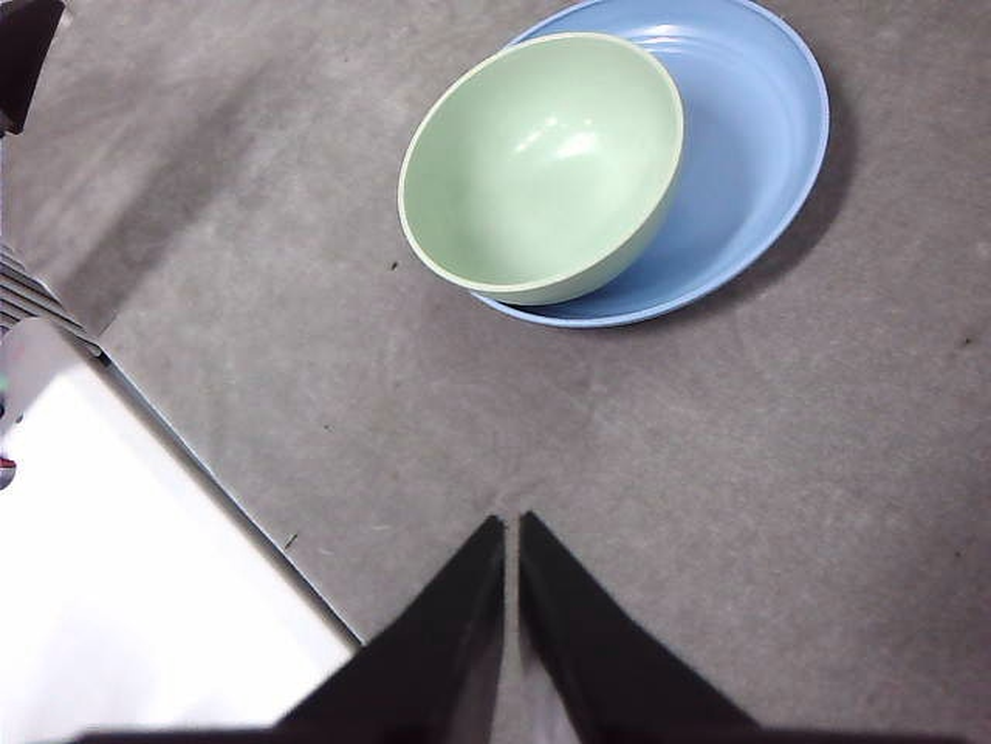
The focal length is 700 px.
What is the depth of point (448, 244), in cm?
34.7
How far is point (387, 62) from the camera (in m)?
0.470
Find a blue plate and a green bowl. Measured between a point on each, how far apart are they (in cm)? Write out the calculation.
Blue plate: pixel (742, 154), depth ≈ 33.3 cm
Green bowl: pixel (544, 163), depth ≈ 37.4 cm
Difference in the image plane ≈ 9.2 cm
Depth difference = 37.4 - 33.3 = 4.1 cm
Total distance = √(difference in the image plane² + depth difference²) = √(9.2² + 4.1²) = 10.1 cm
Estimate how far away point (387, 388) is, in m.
0.368
